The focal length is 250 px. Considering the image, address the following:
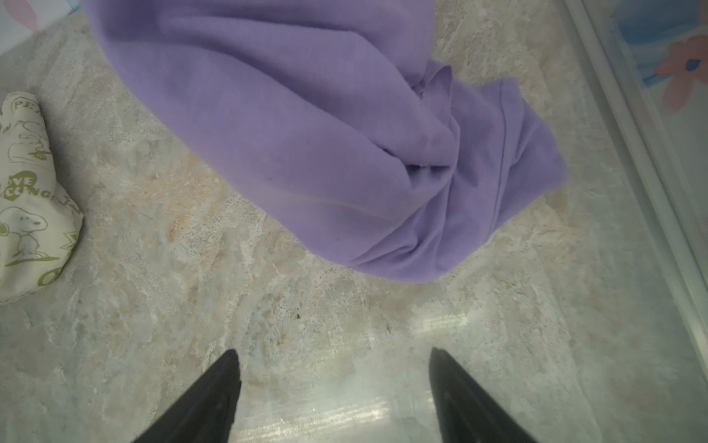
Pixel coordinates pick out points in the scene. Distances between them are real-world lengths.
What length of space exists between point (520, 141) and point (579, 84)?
0.074 meters

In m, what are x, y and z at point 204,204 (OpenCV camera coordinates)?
(-0.131, -0.016, 0.248)

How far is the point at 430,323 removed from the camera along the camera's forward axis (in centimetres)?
19.8

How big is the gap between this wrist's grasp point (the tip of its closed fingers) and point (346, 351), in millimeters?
127

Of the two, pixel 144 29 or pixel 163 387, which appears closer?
pixel 144 29

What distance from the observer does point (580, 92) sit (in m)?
0.189

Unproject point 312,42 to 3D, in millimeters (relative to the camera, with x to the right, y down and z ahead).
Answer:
(-12, -85, 125)

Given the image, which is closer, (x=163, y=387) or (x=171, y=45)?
(x=171, y=45)

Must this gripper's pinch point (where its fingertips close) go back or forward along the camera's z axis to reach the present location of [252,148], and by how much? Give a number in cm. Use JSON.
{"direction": "forward", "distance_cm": 2.5}

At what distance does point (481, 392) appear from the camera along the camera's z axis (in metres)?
0.068

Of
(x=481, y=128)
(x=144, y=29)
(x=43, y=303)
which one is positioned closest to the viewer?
(x=144, y=29)

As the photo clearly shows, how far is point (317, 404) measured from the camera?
21.2 centimetres

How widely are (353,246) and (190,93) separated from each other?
4.62 inches

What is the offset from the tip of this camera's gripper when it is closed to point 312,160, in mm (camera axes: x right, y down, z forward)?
(-10, -79, 31)

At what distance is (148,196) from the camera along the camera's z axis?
0.263 meters

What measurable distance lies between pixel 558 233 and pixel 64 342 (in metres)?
0.488

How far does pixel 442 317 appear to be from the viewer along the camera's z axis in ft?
0.644

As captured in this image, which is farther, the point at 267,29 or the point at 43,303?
the point at 43,303

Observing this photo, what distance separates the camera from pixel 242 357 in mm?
229

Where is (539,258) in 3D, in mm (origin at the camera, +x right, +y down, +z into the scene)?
(154, 26, 186)

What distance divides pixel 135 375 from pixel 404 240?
0.294 meters

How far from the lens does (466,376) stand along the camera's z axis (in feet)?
0.244

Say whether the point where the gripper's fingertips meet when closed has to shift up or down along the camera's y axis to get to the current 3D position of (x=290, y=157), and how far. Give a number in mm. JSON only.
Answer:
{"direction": "up", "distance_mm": 80}

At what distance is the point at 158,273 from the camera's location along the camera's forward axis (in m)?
0.254

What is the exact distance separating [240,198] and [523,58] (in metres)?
0.267

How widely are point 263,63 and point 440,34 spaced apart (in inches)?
6.78

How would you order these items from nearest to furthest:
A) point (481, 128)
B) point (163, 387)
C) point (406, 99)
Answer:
1. point (406, 99)
2. point (481, 128)
3. point (163, 387)
